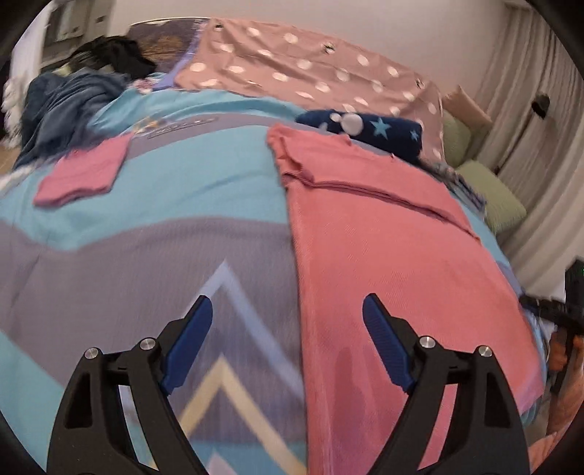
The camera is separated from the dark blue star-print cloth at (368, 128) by 51 centimeters.
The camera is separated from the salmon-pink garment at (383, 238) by 20 centimeters.
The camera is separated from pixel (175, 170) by 25 centimeters.
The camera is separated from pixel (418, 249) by 21 centimeters.
